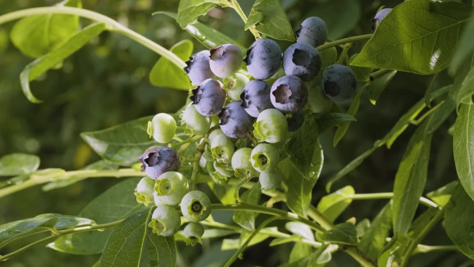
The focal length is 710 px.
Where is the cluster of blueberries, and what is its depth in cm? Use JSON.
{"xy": [235, 121], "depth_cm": 25.6}
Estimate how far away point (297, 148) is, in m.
0.27
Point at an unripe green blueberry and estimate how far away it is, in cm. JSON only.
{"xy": [170, 188], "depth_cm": 26.3}
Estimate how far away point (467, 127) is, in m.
0.25
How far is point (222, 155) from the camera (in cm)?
26.6
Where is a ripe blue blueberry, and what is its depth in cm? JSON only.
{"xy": [302, 61], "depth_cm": 25.0}
